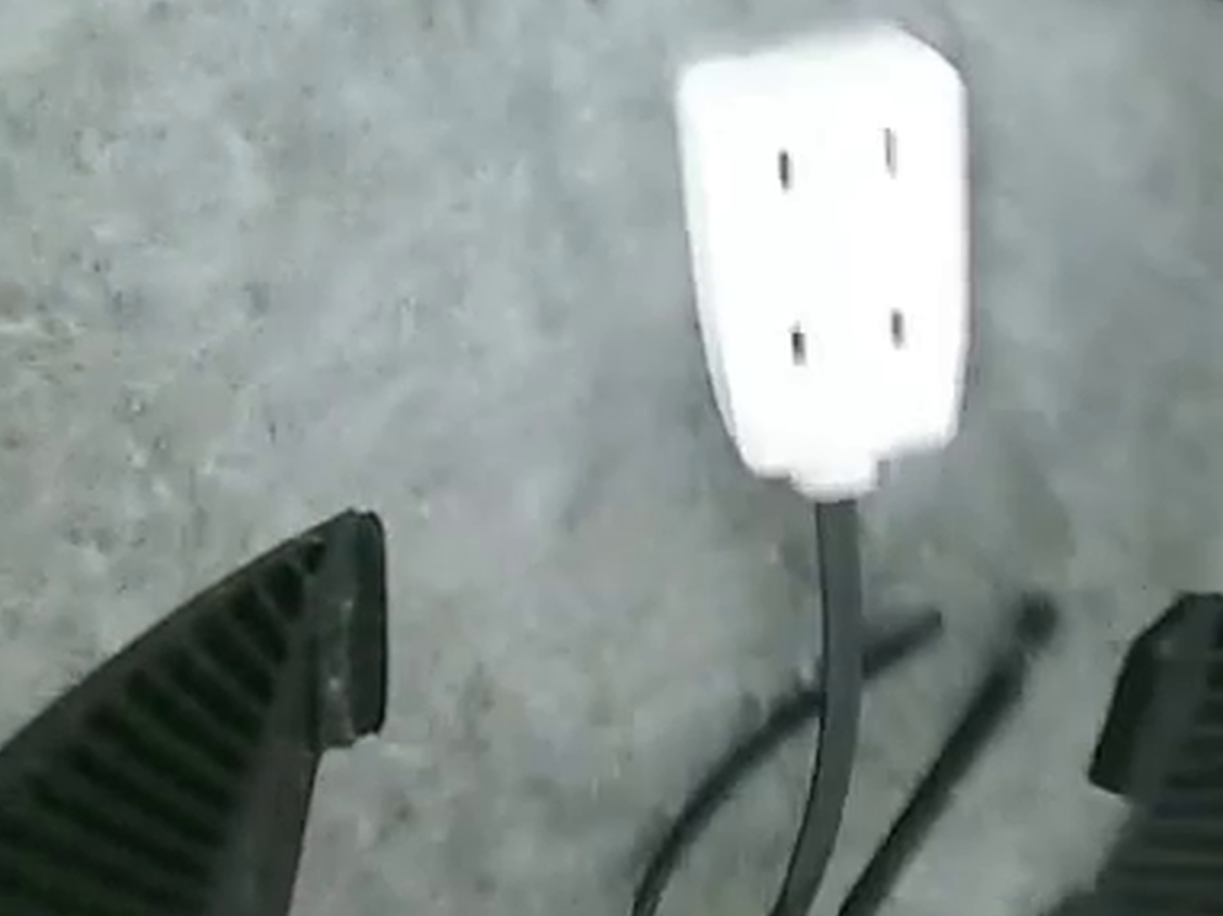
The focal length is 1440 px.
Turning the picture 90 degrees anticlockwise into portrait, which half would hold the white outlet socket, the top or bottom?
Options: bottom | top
top
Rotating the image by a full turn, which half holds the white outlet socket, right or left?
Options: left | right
right
